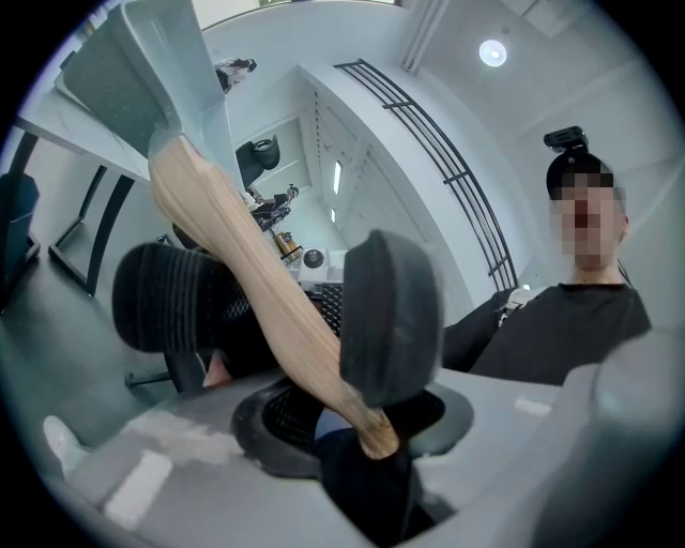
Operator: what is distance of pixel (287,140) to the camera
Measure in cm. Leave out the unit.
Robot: 317
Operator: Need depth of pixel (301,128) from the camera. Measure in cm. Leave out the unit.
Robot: 303
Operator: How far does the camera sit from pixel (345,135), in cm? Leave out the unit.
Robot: 234
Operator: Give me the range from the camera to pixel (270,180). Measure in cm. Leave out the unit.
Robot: 392
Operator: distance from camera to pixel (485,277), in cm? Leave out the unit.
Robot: 196
